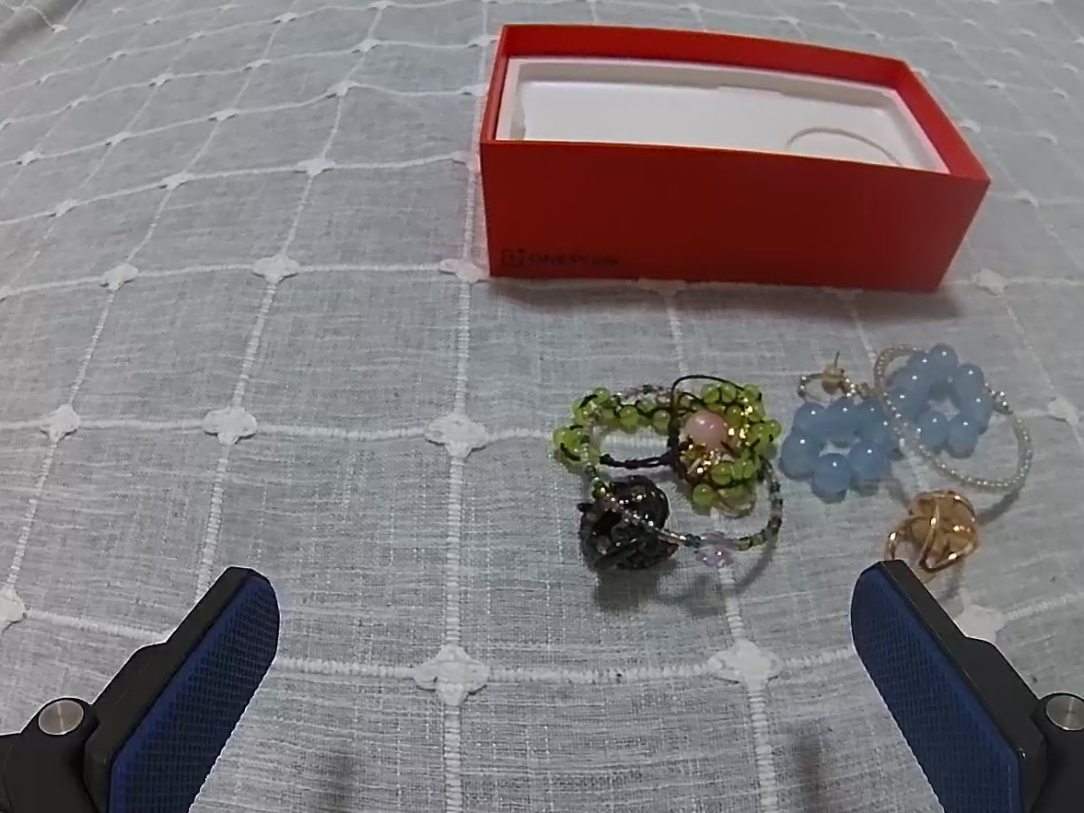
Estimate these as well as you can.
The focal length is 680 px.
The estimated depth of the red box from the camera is 21.2 centimetres.
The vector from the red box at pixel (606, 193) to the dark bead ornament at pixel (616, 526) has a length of 10.6 centimetres.
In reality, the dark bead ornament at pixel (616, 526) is 2.3 centimetres wide.
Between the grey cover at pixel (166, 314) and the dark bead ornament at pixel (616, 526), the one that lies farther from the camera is the grey cover.
